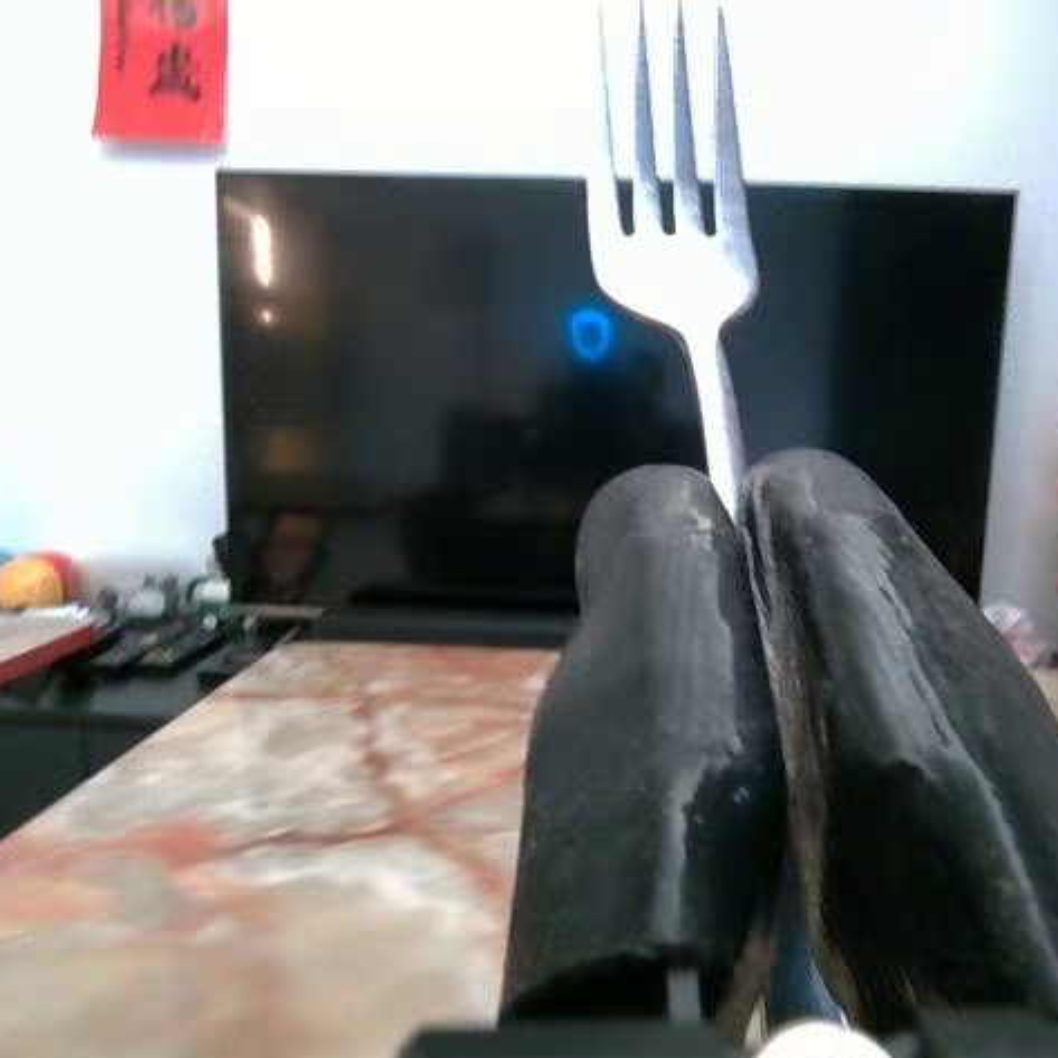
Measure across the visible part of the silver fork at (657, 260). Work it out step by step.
Physical size ≈ 2.2 cm
Edges: (593, 269), (753, 248)
Apparent size = √((753 - 593)² + (269 - 248)²) = 161 px
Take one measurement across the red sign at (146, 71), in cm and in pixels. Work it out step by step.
Physical size ≈ 18.4 cm
Edges: (100, 70), (223, 73)
Apparent size = √((223 - 100)² + (73 - 70)²) = 123 px
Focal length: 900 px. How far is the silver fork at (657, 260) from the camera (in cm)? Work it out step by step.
Depth = focal length × physical size / apparent size = 900 × 2.2 / 161 = 12.3 cm
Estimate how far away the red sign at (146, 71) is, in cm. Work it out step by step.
Depth = focal length × physical size / apparent size = 900 × 18.4 / 123 = 134.6 cm
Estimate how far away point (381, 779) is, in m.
0.548
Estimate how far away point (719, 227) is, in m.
0.119
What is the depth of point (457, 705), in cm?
68.4
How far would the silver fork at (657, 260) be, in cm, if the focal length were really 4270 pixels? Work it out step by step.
Depth = focal length × physical size / apparent size = 4270 × 2.2 / 161 = 58.3 cm
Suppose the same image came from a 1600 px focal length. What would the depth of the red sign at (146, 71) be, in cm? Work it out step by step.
Depth = focal length × physical size / apparent size = 1600 × 18.4 / 123 = 239.3 cm
